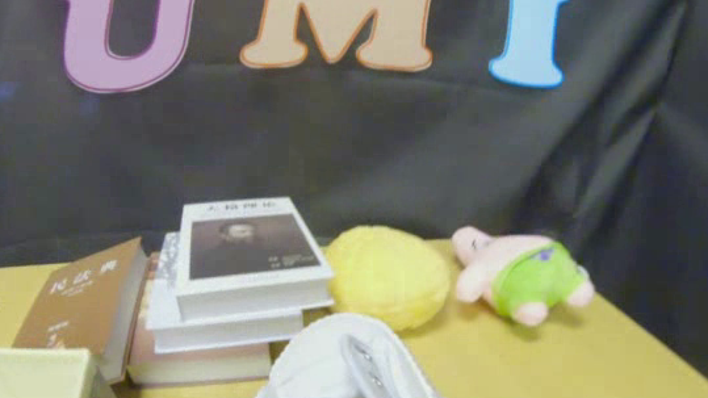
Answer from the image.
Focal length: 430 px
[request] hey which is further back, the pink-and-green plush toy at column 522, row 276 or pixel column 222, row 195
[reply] Between the pink-and-green plush toy at column 522, row 276 and pixel column 222, row 195, the greater distance from the camera belongs to pixel column 222, row 195.
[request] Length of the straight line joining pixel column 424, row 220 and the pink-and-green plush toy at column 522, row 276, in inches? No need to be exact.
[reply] The straight-line distance between pixel column 424, row 220 and the pink-and-green plush toy at column 522, row 276 is 16 inches.
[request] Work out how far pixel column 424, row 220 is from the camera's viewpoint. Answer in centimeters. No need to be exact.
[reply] From the viewpoint of this photo, pixel column 424, row 220 is 92 centimeters away.
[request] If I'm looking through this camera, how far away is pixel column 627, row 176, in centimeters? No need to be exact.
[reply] The depth of pixel column 627, row 176 is 100 centimeters.
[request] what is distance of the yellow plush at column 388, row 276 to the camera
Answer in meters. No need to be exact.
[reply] The yellow plush at column 388, row 276 lies at roughly 0.50 meters from the camera.
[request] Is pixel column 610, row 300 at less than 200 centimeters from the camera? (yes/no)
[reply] yes
